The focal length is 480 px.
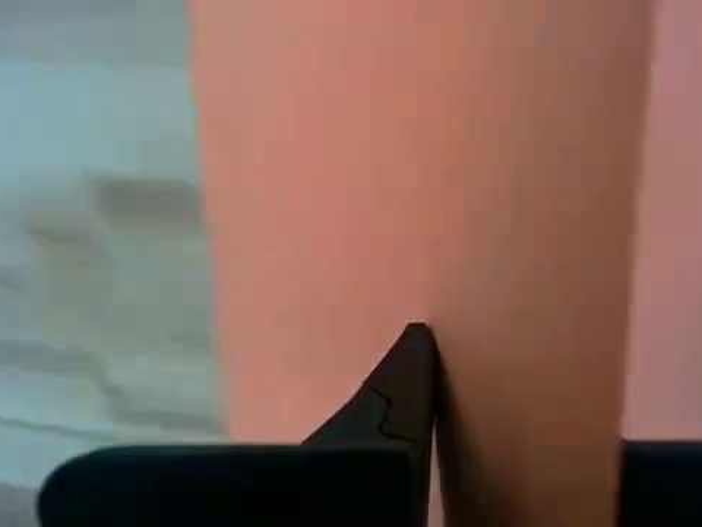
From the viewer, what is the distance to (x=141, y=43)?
0.649 feet

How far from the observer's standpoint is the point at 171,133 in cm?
20.5

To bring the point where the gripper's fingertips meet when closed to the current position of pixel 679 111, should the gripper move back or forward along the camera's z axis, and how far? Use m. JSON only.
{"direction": "forward", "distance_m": 0.047}

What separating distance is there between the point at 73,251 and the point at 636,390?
25.6 centimetres

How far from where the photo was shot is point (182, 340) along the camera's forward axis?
0.230 metres

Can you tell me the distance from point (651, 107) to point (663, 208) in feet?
0.119

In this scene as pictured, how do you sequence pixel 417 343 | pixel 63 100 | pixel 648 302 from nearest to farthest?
pixel 417 343 → pixel 648 302 → pixel 63 100

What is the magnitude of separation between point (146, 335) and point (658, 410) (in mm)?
230

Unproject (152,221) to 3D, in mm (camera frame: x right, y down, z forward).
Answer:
(-87, -18, 217)

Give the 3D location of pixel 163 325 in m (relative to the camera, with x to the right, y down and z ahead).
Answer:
(-0.088, 0.029, 0.230)

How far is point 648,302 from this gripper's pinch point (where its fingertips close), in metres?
0.114

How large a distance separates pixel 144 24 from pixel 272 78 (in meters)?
0.062

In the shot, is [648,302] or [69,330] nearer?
[648,302]

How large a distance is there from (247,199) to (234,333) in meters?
0.063

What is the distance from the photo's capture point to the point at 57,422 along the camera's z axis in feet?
0.867

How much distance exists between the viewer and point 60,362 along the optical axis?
0.252 meters

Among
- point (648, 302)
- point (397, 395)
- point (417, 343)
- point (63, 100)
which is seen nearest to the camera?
point (397, 395)

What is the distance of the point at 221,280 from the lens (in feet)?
0.708

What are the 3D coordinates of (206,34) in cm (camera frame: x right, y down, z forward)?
(-5.5, -8.9, 18.8)

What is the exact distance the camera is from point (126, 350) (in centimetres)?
24.0

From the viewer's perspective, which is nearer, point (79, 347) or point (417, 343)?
point (417, 343)

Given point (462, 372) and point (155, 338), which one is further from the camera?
point (155, 338)

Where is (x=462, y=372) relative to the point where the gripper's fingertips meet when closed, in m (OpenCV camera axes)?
(-0.001, -0.001, -0.029)

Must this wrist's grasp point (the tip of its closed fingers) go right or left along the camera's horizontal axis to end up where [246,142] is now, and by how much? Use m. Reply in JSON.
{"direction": "left", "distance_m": 0.061}

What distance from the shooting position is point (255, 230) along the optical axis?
20.0cm

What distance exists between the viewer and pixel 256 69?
18.2cm

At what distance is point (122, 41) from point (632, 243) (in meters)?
0.216
